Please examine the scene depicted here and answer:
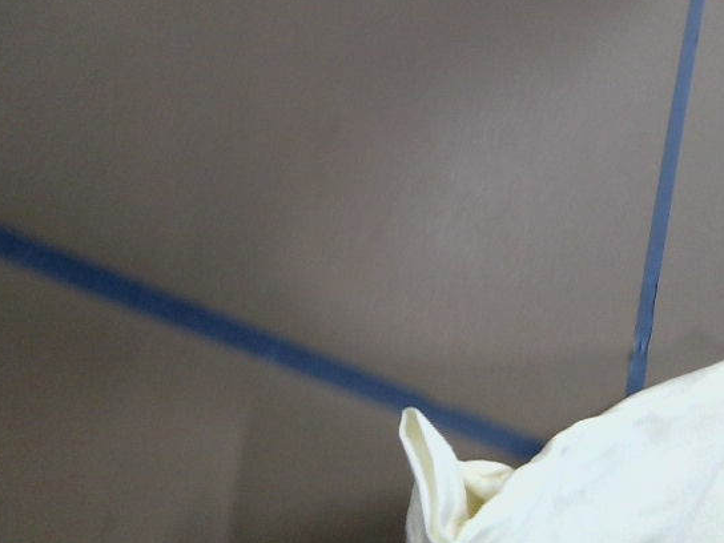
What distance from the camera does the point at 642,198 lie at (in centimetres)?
31.8

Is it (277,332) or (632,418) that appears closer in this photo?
(277,332)

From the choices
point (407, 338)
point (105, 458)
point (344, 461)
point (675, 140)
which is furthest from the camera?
point (675, 140)

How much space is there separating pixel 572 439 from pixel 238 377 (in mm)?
136

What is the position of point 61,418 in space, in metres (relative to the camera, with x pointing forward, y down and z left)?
(0.206, 0.048, 0.098)

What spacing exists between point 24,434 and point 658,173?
312 mm

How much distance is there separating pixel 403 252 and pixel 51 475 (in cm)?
15.1

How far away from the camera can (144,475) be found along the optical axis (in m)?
0.210

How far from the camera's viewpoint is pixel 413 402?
0.247 meters

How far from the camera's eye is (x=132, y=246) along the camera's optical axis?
0.227 m

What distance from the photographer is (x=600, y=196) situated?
309 millimetres

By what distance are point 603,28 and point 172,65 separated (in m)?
0.238

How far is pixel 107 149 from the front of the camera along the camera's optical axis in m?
0.234

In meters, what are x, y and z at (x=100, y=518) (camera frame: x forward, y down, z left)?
(0.203, 0.079, 0.084)

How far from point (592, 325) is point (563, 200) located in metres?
0.063

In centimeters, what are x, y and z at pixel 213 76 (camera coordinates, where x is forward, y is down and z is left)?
(25.8, -8.1, 6.1)

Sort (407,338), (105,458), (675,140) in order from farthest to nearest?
(675,140), (407,338), (105,458)

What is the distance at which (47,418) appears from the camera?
0.205 metres

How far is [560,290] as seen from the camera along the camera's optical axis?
0.940 feet

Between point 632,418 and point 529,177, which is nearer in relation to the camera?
point 632,418

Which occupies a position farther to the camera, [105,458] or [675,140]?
[675,140]

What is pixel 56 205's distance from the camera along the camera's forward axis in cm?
22.2

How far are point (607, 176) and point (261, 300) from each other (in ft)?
0.628
